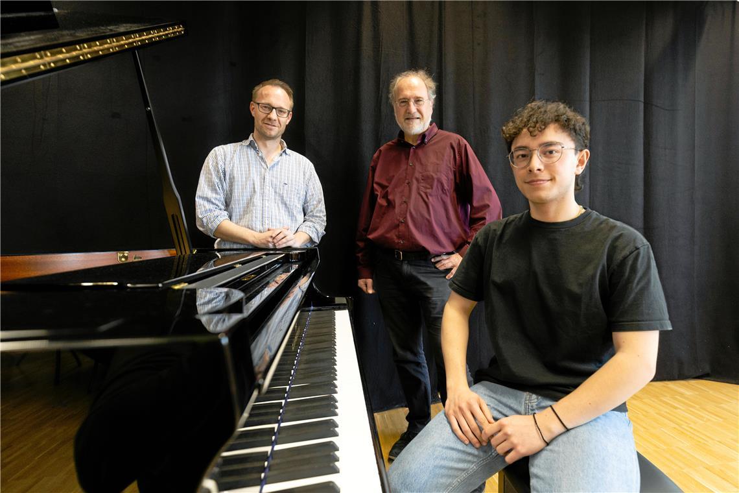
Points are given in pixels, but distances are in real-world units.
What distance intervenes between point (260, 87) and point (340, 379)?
161cm

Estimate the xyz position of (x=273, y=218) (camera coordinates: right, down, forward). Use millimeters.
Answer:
(-465, -137, 2045)

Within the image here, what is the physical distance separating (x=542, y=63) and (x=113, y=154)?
8.51ft

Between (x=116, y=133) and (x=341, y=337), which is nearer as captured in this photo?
(x=341, y=337)

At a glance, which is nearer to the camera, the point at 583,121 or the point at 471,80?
the point at 583,121

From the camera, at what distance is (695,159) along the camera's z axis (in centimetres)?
286

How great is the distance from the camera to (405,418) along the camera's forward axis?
2406 mm

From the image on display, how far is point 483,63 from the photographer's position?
8.46ft

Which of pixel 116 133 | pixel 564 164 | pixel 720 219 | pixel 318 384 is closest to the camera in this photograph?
pixel 318 384

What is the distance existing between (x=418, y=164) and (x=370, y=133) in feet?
1.57

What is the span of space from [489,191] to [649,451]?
145 centimetres

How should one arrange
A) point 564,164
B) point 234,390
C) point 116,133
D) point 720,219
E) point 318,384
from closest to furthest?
point 234,390 < point 318,384 < point 564,164 < point 116,133 < point 720,219

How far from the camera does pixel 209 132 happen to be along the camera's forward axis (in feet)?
7.78

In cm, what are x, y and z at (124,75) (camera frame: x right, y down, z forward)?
(-131, -92, 226)

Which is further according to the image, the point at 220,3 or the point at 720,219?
the point at 720,219

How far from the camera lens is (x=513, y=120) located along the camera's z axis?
122cm

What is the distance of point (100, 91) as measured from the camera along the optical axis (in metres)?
2.22

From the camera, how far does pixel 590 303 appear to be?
106cm

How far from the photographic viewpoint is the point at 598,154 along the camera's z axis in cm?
278

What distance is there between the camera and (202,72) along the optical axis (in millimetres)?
2332

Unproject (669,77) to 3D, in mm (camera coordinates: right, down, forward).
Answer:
(2001, -1125, 2803)

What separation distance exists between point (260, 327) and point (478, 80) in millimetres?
2382

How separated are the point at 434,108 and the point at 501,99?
0.42 meters
